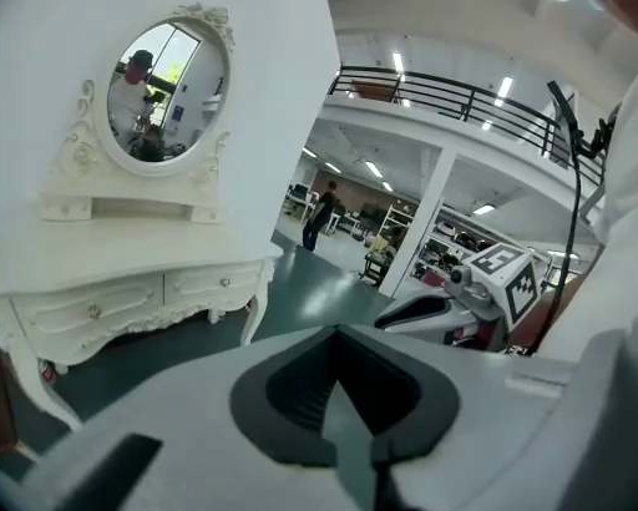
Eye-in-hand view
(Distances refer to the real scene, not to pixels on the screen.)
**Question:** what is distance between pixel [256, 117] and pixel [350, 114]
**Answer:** around 3.16m

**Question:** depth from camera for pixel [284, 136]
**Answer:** around 1.11m

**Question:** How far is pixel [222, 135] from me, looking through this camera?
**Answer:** around 0.74m

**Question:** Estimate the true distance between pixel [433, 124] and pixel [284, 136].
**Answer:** around 2.86m

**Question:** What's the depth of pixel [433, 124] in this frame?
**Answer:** around 2.39m

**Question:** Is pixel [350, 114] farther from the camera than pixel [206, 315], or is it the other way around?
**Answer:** pixel [350, 114]

